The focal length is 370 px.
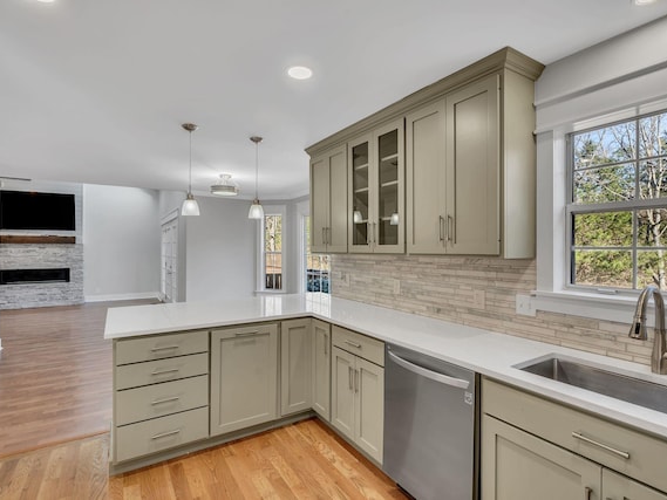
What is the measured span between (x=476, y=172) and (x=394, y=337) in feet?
3.29

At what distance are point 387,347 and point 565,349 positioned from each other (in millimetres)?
897

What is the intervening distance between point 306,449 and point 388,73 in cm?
242

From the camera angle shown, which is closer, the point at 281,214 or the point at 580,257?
the point at 580,257

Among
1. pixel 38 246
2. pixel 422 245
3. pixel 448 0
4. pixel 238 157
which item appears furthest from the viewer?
pixel 38 246

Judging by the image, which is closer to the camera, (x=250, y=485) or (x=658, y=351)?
(x=658, y=351)

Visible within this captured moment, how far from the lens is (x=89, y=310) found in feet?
26.3

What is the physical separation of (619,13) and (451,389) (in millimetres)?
1735

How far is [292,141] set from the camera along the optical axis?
10.8 ft

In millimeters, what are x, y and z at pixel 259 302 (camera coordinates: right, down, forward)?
(-636, 454, 3174)

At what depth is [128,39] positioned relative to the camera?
170 cm

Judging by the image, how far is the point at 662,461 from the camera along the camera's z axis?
1081 mm

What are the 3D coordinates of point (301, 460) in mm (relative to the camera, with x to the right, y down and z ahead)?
(-203, 1357, 2364)

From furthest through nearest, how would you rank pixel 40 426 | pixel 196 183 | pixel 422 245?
pixel 196 183 > pixel 40 426 > pixel 422 245

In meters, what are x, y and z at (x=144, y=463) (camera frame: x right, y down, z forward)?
(-1.18, 1.33, 2.31)

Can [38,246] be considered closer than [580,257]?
No

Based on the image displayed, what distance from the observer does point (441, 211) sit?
2130mm

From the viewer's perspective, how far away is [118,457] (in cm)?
219

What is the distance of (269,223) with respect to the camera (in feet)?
22.1

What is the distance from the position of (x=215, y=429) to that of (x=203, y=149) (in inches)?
98.3

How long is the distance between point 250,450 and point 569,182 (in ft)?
8.41

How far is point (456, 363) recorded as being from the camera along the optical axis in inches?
65.7

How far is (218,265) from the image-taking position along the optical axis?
668cm
